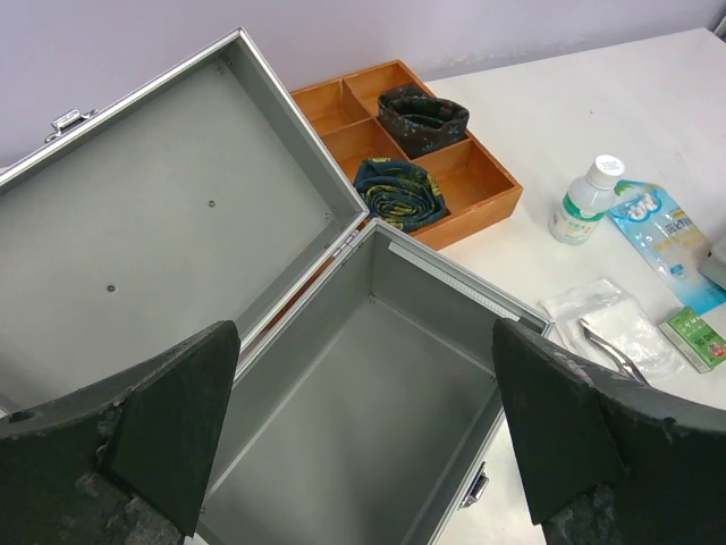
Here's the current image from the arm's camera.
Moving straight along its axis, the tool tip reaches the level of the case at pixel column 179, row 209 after 14.1 cm.
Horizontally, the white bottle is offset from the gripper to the right.
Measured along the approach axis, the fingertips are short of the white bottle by 25.4 cm.
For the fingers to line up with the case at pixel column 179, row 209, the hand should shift 12.4 cm to the left.
